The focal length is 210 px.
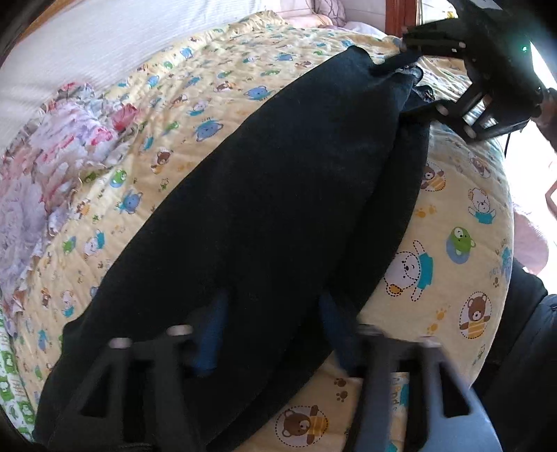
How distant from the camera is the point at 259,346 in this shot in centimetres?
9.9

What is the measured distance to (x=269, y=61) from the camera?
0.253 meters

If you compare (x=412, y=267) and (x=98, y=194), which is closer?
(x=412, y=267)

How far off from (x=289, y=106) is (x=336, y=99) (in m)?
0.039

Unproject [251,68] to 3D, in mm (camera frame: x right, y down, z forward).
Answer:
(-32, -244, 247)

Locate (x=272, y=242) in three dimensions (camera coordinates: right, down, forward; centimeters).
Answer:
(-0.1, 0.4, 11.3)

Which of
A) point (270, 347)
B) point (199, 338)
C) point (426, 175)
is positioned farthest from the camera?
point (426, 175)

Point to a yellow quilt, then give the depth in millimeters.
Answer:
(452, 278), 96 millimeters

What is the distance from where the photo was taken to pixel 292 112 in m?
0.137

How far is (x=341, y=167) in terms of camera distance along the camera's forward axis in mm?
121

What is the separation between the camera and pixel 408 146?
13.0 centimetres

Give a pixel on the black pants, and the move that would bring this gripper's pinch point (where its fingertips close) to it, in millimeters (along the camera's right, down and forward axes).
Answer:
(272, 194), offset (-1, -57, -11)

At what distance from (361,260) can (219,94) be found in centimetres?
24.9

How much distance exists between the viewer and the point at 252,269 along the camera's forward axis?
0.360ft

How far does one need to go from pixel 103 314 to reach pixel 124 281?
1.33 inches

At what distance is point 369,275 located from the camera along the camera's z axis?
10.7cm

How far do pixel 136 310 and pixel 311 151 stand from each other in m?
0.148

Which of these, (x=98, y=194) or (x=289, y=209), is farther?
(x=98, y=194)

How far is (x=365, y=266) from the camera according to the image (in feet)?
0.355
